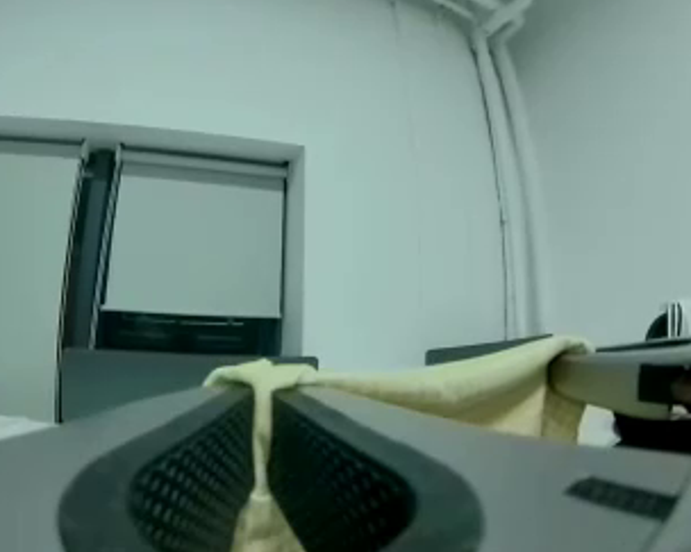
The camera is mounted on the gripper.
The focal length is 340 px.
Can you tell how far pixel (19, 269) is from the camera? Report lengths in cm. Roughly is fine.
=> Roughly 87 cm.
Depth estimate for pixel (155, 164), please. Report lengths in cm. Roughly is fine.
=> Roughly 114 cm.
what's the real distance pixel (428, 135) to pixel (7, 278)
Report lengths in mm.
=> Roughly 1835 mm.
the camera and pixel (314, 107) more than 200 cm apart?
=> No.
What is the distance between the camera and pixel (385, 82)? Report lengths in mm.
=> Roughly 1440 mm.
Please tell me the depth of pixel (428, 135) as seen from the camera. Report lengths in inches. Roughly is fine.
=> Roughly 60 in.
